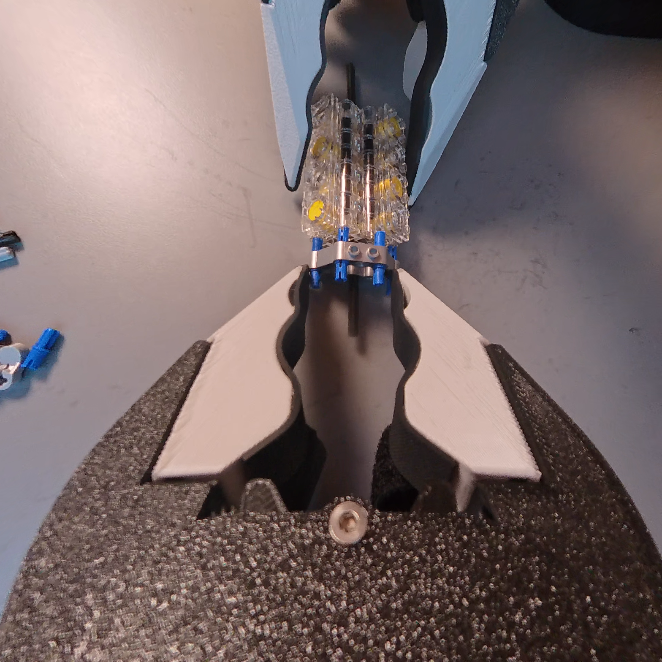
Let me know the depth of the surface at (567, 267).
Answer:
18.1 cm
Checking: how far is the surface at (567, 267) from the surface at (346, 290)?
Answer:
12.8 cm
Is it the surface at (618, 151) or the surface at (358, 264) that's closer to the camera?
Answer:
the surface at (358, 264)
